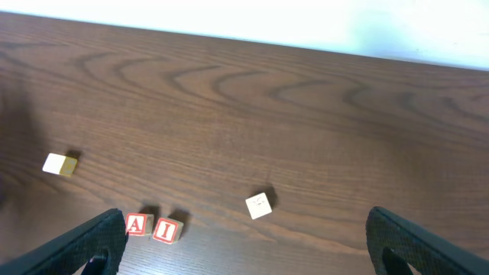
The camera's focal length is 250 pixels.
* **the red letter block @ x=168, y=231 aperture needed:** 1.4 inches.
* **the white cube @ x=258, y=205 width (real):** 1.2 inches.
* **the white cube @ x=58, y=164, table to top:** 1.2 inches.
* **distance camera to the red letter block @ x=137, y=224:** 14.4 inches.
